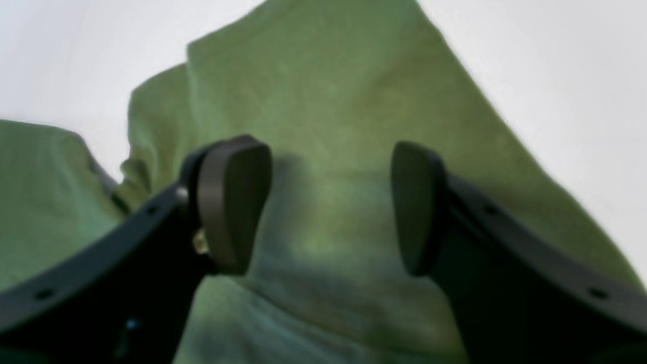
Operator: What's the as-the-crow-flies distance from the sleeve cloth at 327,88 to the spot at pixel 52,131? Round it.
Robot: 9 inches
Operator: What's the as-the-crow-flies distance from the spot at pixel 413,327 to the spot at pixel 74,154? Round it.
Robot: 9 inches
Operator: What's the as-the-crow-flies distance from the spot at pixel 451,360 to the spot at pixel 440,117? Round it.
Robot: 4 inches
Operator: What's the as-the-crow-flies distance from the spot at pixel 496,185 to the spot at pixel 169,0? Round it.
Robot: 9 inches
Operator: How much distance separates the camera from the spot at pixel 496,185? Round it.
Robot: 5 inches
Operator: I want to know how far the sleeve cloth at 327,88 is from the camera. Round it.
Robot: 6 inches
Operator: is the spot at pixel 52,131 closer than 20 inches to the camera
Robot: Yes
